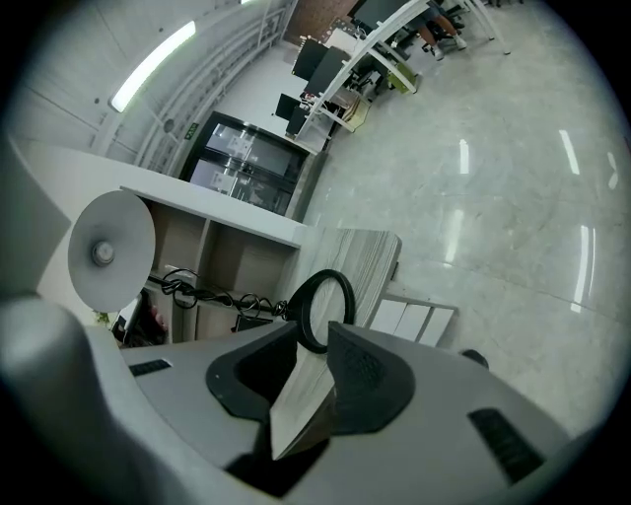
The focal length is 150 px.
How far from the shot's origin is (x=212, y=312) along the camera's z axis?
1.628 ft

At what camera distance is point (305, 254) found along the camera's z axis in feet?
1.353

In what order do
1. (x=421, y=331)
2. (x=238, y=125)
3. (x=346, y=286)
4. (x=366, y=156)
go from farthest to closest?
(x=238, y=125), (x=366, y=156), (x=421, y=331), (x=346, y=286)

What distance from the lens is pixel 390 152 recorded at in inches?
47.38

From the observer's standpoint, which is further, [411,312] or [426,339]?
[426,339]

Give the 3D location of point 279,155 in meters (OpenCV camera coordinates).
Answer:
(-0.779, -2.097, 2.862)

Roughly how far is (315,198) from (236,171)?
1754mm

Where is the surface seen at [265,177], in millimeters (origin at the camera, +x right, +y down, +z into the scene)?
(-1052, -1587, 2880)

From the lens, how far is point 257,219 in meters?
0.536

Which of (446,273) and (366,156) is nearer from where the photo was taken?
(446,273)

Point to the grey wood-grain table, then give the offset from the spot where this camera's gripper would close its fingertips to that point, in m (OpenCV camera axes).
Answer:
[359, 260], offset (0.073, -0.040, 0.110)

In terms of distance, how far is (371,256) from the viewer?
0.651 ft

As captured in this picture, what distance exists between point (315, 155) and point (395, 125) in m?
2.087

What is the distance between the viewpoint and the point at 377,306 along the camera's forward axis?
0.563ft

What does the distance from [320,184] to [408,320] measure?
108.00 inches

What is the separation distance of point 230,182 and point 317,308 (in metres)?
3.325

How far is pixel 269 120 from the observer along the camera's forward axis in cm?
245.1

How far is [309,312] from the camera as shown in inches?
11.48

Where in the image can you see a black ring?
(323,311)
